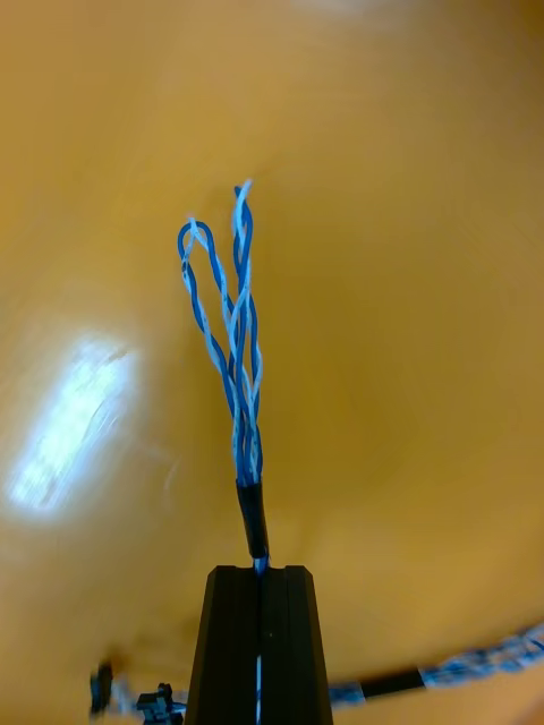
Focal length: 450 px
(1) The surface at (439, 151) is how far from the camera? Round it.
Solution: Seen from the camera, the surface at (439, 151) lies at a depth of 10 centimeters.
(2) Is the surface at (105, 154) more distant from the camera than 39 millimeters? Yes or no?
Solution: Yes
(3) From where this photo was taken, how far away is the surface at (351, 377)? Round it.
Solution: The depth of the surface at (351, 377) is 11 centimeters.
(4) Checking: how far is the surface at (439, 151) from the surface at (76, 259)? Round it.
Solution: The surface at (439, 151) and the surface at (76, 259) are 8 centimeters apart.
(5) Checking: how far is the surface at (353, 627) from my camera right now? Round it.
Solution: Seen from the camera, the surface at (353, 627) lies at a depth of 14 centimeters.
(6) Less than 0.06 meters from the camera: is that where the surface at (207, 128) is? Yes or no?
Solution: No
